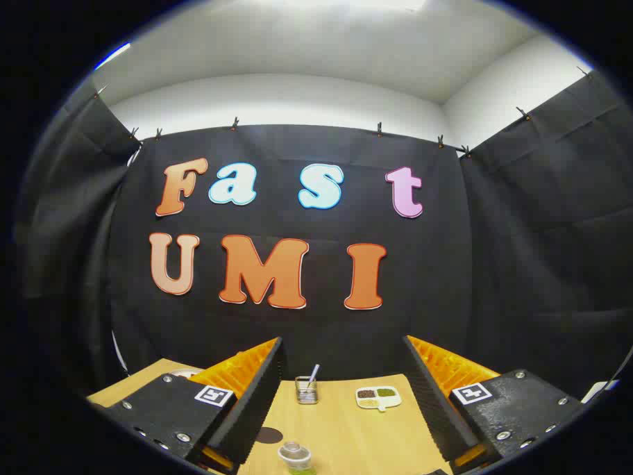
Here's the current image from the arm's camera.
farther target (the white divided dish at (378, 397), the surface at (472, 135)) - the surface at (472, 135)
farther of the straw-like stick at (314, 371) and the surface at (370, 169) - the surface at (370, 169)
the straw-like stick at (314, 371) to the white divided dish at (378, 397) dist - 24.6 cm
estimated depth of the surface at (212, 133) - 103.6 cm
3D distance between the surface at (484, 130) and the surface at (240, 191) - 161.7 cm
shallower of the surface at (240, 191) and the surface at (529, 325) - the surface at (529, 325)
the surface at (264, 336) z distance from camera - 79.6 cm
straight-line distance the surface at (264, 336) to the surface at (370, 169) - 91.8 cm
